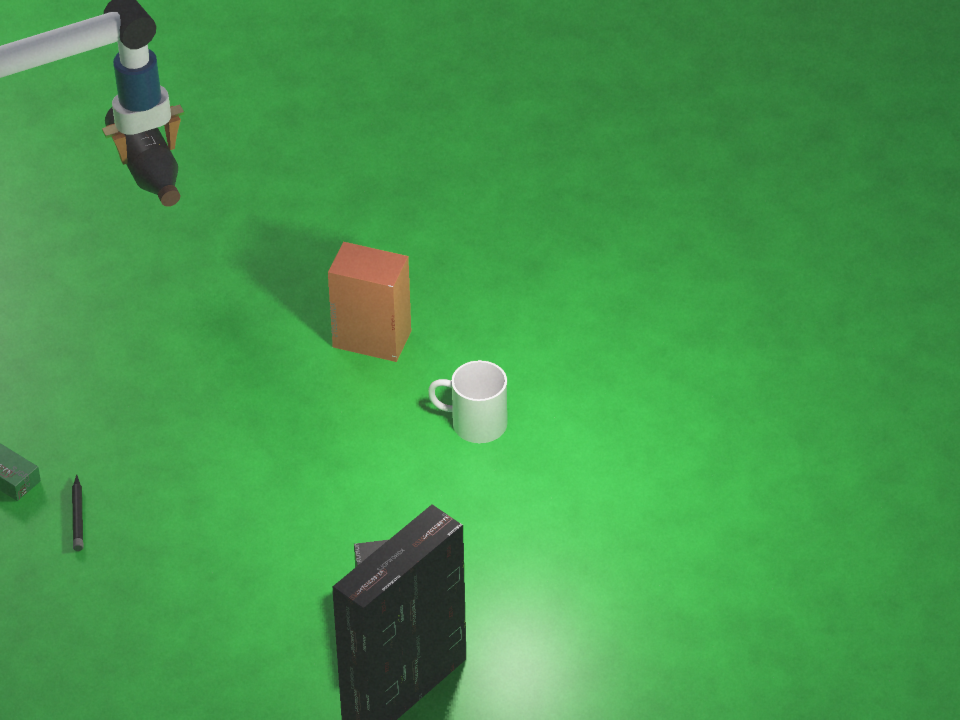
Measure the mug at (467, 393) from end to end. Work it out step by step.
Physical size ≈ 11.1 cm
Endpoints: (467, 363), (467, 440)
Size in pixels = 440 - 363 = 77 px
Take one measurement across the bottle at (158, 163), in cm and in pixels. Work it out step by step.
Physical size ≈ 6.4 cm
Endpoints: (134, 177), (173, 156)
Size in pixels = sqrt((173 - 134)^2 + (177 - 156)^2) = 44 px
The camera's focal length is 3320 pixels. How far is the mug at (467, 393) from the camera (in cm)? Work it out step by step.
Depth = focal length * physical size / size in pixels = 3320 * 11.1 / 77 = 478.6 cm
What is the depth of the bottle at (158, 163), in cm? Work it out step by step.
Depth = focal length * physical size / size in pixels = 3320 * 6.4 / 44 = 482.9 cm
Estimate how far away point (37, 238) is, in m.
5.108
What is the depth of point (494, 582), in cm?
462.1
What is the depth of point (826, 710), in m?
4.459
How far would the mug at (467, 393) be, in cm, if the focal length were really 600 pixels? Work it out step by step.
Depth = focal length * physical size / size in pixels = 600 * 11.1 / 77 = 86.5 cm
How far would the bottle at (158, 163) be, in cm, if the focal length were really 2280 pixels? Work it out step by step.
Depth = focal length * physical size / size in pixels = 2280 * 6.4 / 44 = 331.6 cm
